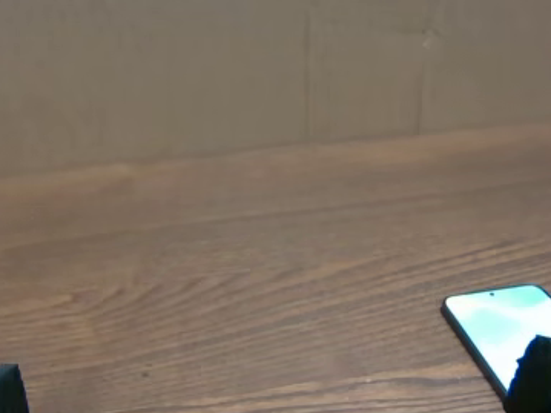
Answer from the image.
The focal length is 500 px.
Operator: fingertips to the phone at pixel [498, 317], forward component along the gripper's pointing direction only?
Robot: 0.202 m
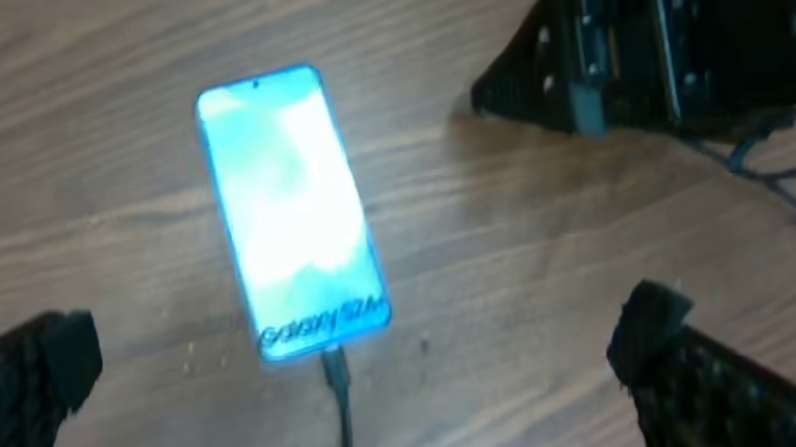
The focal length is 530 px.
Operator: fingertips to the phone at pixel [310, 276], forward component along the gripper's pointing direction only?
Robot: 0.163 m
